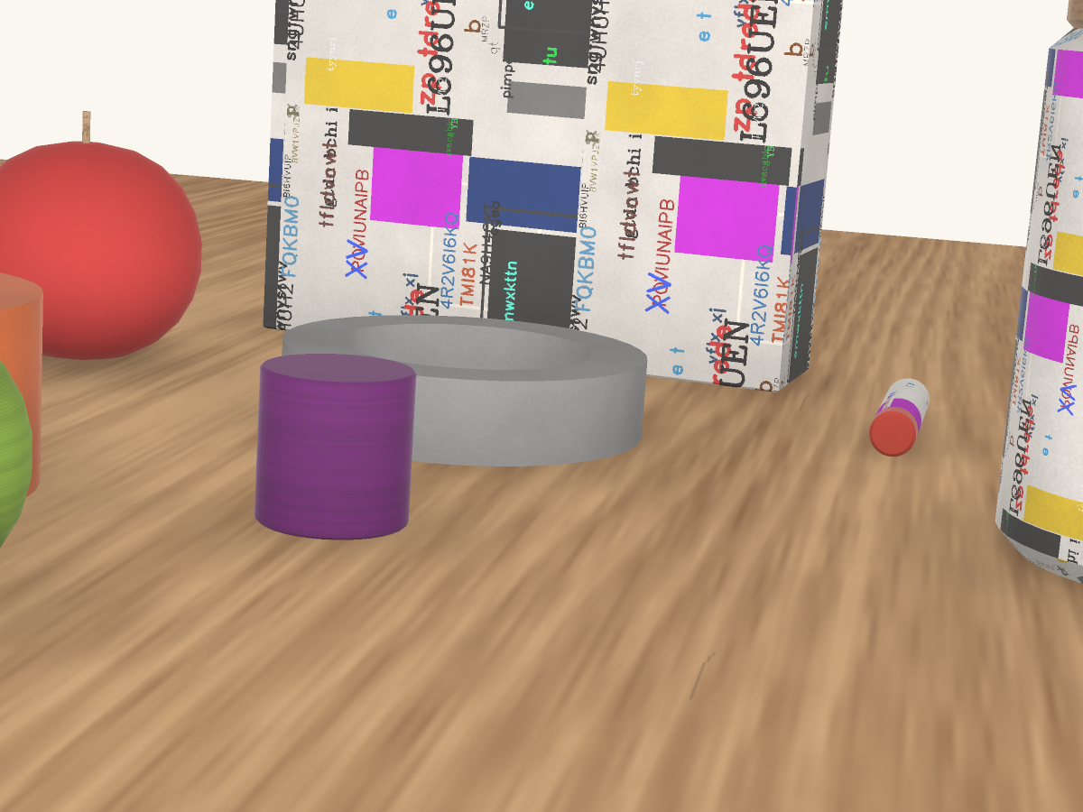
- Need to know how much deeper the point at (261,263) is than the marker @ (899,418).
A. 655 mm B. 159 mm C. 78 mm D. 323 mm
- D.
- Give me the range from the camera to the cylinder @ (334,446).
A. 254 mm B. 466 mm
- B.
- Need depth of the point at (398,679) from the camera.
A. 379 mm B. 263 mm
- A.
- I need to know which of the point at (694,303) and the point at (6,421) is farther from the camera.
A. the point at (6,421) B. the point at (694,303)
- B.
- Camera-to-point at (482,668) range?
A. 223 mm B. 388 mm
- B.
